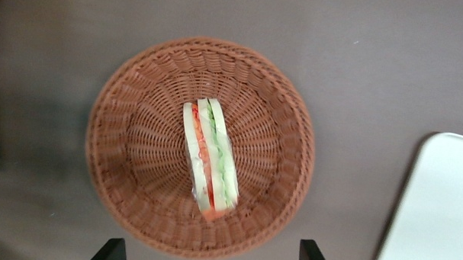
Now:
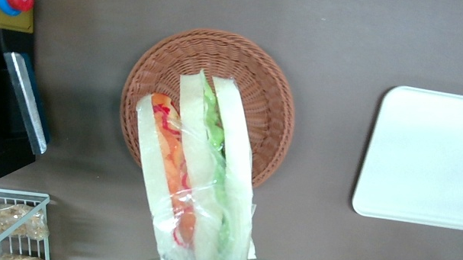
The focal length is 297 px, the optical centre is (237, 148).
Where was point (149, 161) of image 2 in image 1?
moved
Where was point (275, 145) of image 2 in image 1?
[286, 194]
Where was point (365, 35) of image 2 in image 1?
[406, 66]
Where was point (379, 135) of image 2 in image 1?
[414, 190]
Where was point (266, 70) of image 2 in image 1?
[283, 97]
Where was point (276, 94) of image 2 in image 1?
[292, 129]
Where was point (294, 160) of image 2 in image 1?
[306, 213]
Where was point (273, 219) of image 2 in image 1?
out of view
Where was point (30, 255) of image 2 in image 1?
out of view
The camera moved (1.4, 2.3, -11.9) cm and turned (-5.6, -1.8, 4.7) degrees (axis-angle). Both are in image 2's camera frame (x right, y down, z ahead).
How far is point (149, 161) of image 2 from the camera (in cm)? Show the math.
Match in image 1: it moved, so can't triangulate
Depth ≈ 12.3 cm
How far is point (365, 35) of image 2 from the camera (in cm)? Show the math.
Match in image 1: (406, 66)
Lens distortion: small
Without the rotation = (406, 66) rotated by (5.6, 1.8, -4.7) degrees = (416, 17)
Shift in x = 416 - 365 = 51 px
Pixels from centre = 416 - 237 = 179 px
Depth = (focal length × move right - pixels from centre × move ahead) / shift = (297 × 1.4 - 179 × (-11.9)) / 51 = (415.8 - (-2130.1)) / 51 = 2545.9 / 51 = 49.9 cm
